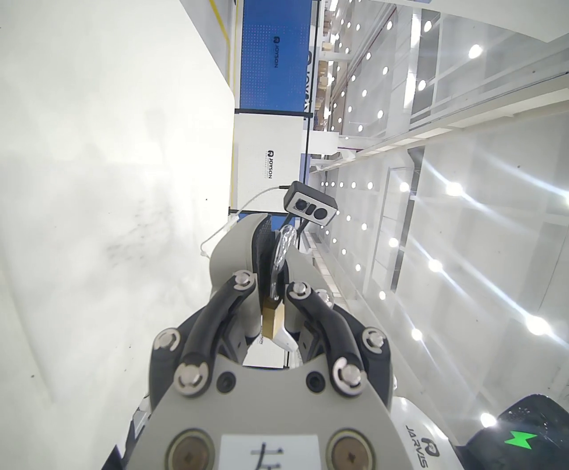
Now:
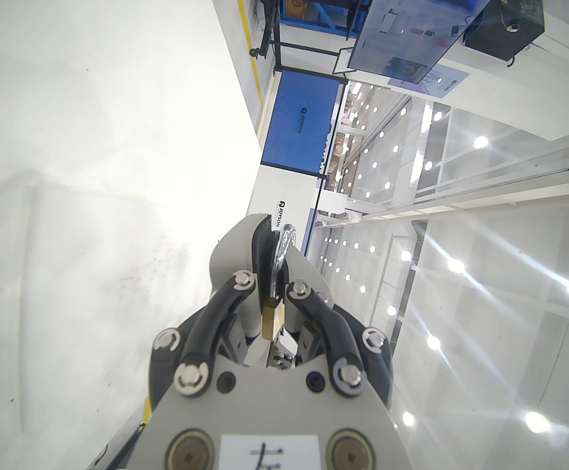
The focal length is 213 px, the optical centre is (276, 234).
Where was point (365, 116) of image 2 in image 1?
[347, 37]
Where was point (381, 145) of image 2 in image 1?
[369, 69]
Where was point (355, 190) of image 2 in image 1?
[347, 125]
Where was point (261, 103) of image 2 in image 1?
[226, 39]
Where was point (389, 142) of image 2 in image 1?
[377, 64]
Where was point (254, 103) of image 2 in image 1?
[218, 41]
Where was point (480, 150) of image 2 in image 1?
[475, 60]
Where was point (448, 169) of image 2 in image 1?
[442, 87]
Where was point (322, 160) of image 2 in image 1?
[307, 96]
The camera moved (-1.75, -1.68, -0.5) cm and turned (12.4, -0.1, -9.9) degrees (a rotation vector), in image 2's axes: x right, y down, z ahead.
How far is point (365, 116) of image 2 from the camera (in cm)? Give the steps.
In image 1: (347, 37)
Lens distortion: too large to triangulate
Estimated depth ≈ 542.6 cm
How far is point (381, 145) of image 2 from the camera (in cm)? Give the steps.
In image 1: (369, 69)
Lens distortion: too large to triangulate
Estimated depth ≈ 555.9 cm
